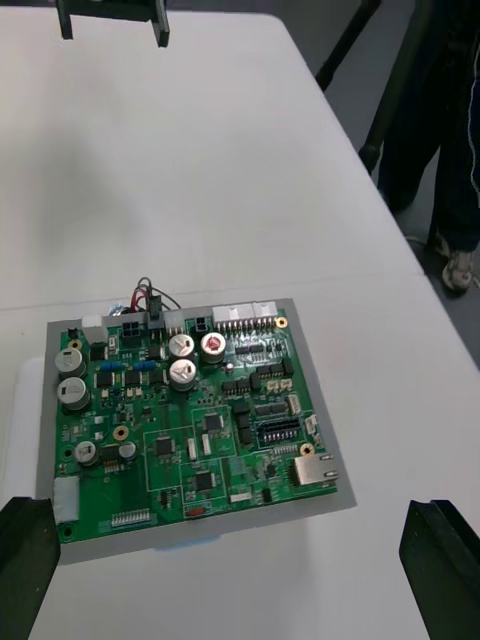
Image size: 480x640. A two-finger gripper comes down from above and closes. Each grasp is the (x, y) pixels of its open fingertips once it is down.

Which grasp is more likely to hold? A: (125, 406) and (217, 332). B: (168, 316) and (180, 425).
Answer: B

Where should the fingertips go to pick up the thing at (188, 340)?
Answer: [[175, 405], [176, 330]]

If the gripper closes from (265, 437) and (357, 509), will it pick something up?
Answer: Yes

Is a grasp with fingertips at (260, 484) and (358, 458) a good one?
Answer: Yes

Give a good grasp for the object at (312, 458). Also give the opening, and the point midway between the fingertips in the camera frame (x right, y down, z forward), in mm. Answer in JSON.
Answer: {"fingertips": [[303, 440], [320, 503]], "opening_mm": 39, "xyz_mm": [49, 96, 251]}

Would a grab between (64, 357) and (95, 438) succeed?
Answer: No

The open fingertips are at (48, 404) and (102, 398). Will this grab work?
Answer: Yes

